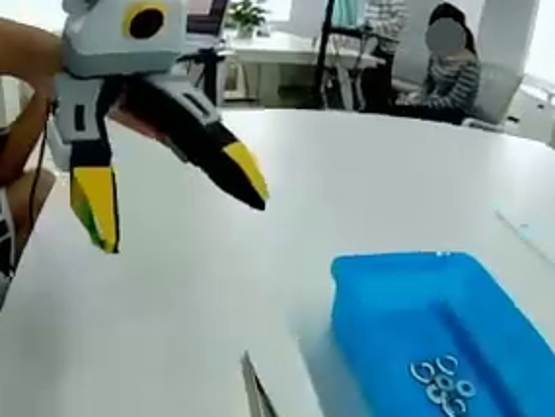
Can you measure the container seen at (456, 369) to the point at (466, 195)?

approx. 35.4 cm

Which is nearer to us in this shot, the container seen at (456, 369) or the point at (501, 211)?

the container seen at (456, 369)

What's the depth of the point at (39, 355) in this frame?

approx. 24.4 cm

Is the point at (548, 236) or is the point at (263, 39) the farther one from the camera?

the point at (263, 39)

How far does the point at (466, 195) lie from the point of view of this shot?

approx. 55.0 cm

